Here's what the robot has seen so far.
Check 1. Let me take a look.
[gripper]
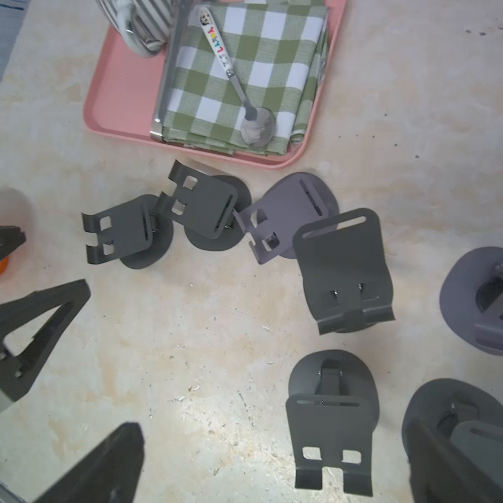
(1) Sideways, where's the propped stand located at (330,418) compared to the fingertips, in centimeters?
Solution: 3.7cm right
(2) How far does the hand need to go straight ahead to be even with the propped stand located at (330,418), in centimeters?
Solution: 6.7cm
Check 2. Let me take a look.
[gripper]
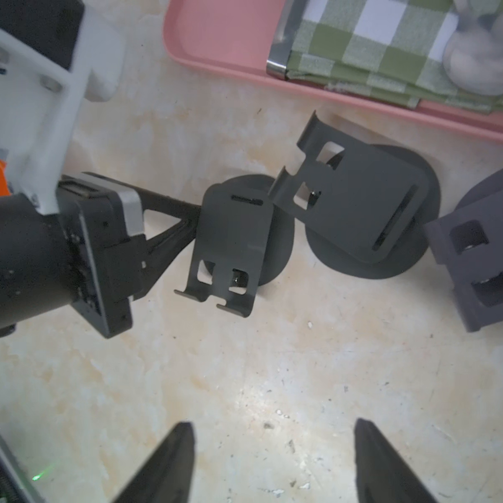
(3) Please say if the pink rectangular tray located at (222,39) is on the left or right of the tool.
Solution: left
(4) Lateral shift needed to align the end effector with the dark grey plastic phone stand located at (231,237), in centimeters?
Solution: 3.3cm left
